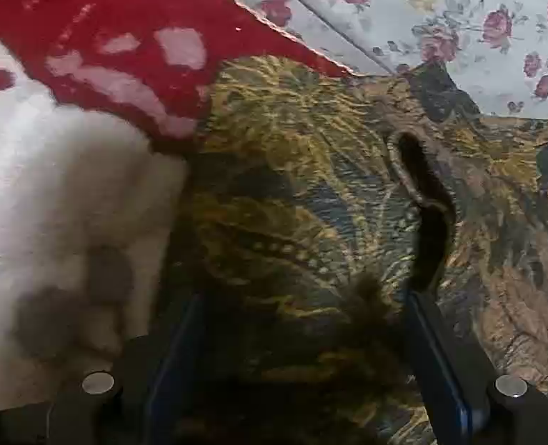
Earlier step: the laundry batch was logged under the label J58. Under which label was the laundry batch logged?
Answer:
J58
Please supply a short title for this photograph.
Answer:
Gripper Above Assorted Patterned Textiles
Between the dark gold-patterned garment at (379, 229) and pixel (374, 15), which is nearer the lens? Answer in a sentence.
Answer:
The dark gold-patterned garment at (379, 229) sits closer.
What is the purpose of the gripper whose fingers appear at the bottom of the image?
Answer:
Grasping and moving objects
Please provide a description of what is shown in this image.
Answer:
A dark fabric item with a gold botanical pattern lies beside a fluffy pale textile, a red and pink textile and a white floral fabric, with dark gripper fingers visible at the lower edge.
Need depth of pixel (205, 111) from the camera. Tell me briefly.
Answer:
Looks like 6.8 in.
